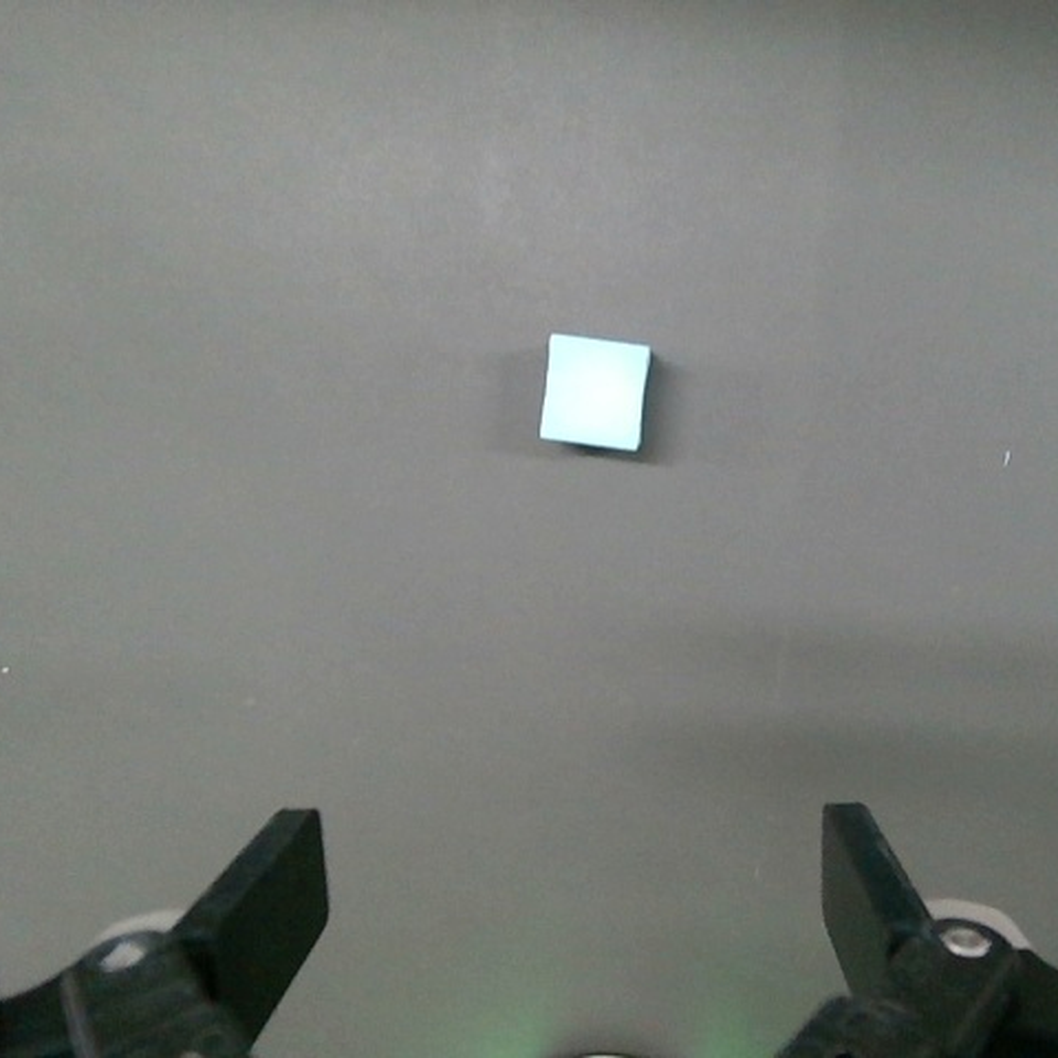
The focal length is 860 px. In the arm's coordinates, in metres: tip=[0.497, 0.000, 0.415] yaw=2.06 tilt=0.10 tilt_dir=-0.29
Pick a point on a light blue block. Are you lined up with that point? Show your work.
Light blue block: at (596, 375)
Spot straight below the gripper: (660, 530)
Error right in the picture ~ -0.034 m
Error up in the picture ~ 0.103 m
Picture right, in the arm's axes = (cos(yaw), sin(yaw)) = (cos(2.06), sin(2.06)) = (-0.470, 0.883)
Picture up, in the arm's axes = (-sin(yaw), cos(yaw)) = (-0.883, -0.470)
Move = error right * picture right + error up * picture up = -0.034 * (-0.470, 0.883) + 0.103 * (-0.883, -0.470) = (-0.075, -0.078) m
Goal = tip + move = (0.497, 0.000) + (-0.075, -0.078) = (0.422, -0.078) m
Length of the move = sqrt((-0.075)**2 + (-0.078)**2) = 0.108 m
Lined up (within 0.02 m)? 0.108 >= 0.02, so no
